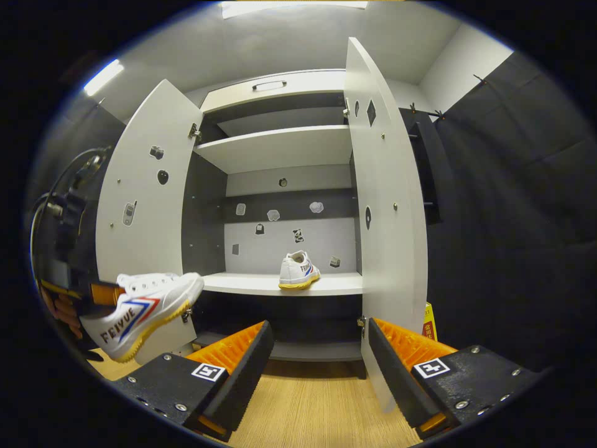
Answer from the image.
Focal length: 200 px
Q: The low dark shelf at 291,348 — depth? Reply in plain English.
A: The depth of the low dark shelf at 291,348 is 16.1 inches.
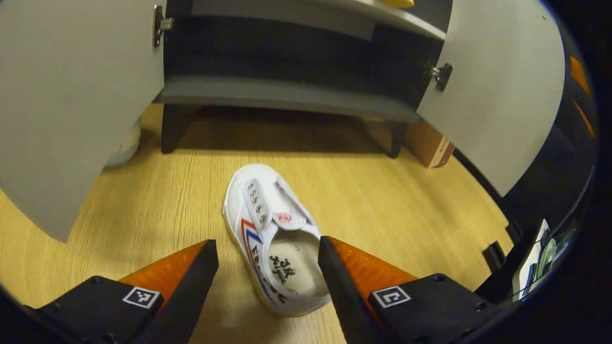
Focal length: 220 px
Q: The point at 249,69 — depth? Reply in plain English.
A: The depth of the point at 249,69 is 14.7 inches.
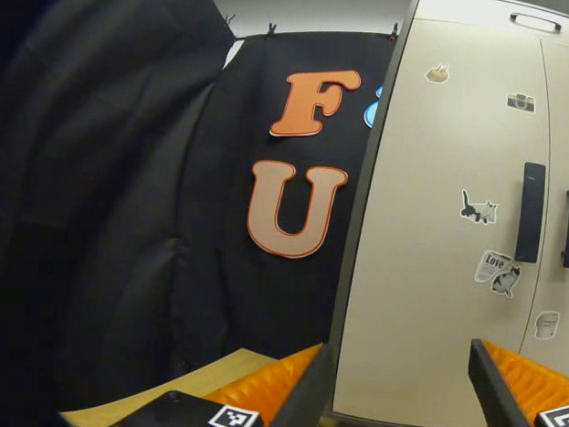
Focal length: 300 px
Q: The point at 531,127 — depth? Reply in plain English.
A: The depth of the point at 531,127 is 11.4 inches.
